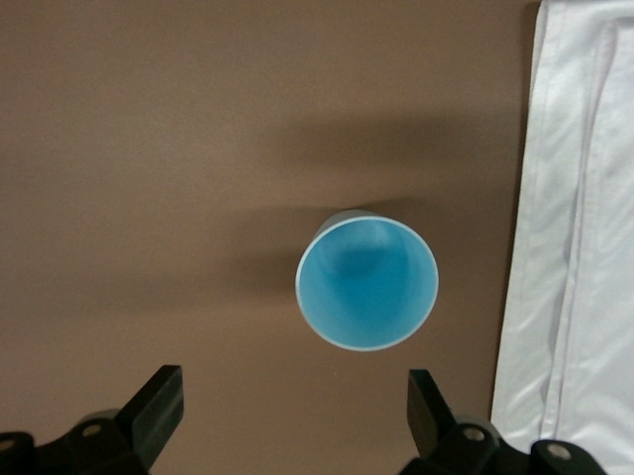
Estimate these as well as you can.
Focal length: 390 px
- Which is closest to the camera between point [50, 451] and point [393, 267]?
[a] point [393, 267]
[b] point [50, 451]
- b
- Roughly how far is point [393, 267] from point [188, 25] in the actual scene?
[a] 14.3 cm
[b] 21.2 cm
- b
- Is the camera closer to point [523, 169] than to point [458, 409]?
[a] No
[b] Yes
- b
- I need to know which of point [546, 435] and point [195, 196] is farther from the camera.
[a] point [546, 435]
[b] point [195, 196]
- a
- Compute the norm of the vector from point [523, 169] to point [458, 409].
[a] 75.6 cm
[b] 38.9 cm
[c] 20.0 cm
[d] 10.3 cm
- c
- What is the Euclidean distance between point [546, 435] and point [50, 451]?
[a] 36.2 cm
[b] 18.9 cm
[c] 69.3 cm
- a
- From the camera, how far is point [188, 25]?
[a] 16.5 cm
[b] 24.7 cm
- b
